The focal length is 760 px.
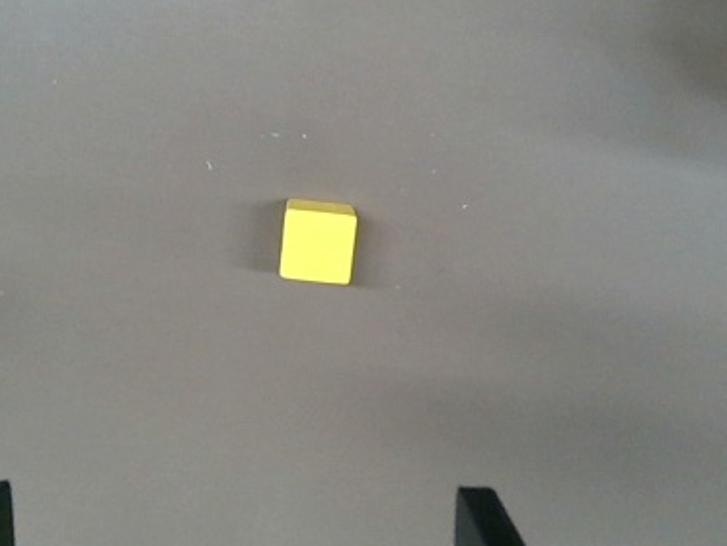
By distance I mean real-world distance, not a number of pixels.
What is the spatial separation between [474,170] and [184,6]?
0.24m

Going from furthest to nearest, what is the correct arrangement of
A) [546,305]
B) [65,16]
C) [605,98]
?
[546,305] → [605,98] → [65,16]

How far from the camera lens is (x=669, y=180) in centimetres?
58.1

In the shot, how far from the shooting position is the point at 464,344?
604 mm

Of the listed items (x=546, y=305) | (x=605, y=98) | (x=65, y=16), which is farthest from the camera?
(x=546, y=305)

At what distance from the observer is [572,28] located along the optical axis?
1.792 ft

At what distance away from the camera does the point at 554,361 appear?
61.2 cm

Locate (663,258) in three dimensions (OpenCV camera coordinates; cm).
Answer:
(22.7, -1.2, 59.6)

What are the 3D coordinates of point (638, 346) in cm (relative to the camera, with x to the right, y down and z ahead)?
(21.3, 5.6, 61.4)

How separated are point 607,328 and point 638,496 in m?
0.15

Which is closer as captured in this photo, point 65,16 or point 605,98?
point 65,16

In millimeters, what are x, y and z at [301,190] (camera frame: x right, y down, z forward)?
(-47, -63, 564)

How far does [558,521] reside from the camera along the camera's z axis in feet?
2.13

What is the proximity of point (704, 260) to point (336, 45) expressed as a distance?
32.3 cm

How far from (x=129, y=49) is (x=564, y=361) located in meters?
0.41

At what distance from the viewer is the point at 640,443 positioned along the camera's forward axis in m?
0.64

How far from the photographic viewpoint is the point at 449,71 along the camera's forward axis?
0.55m

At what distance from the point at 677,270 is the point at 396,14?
289mm

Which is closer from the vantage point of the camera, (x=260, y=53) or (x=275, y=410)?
(x=260, y=53)

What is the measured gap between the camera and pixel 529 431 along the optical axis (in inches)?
24.67

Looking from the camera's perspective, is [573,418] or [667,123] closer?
[667,123]

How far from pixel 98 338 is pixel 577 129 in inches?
15.72

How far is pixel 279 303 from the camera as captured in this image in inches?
23.06
